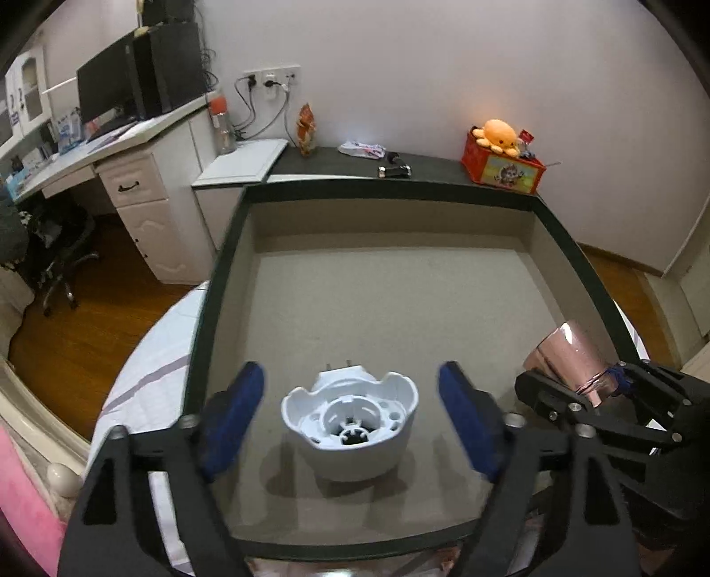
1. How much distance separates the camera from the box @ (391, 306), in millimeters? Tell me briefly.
About 197 mm.
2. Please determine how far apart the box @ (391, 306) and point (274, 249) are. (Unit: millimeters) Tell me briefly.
About 111 mm apart.
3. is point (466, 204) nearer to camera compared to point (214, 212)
yes
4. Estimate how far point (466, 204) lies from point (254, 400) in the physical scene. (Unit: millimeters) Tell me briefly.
Straight line: 228 mm.
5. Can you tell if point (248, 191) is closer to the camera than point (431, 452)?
no
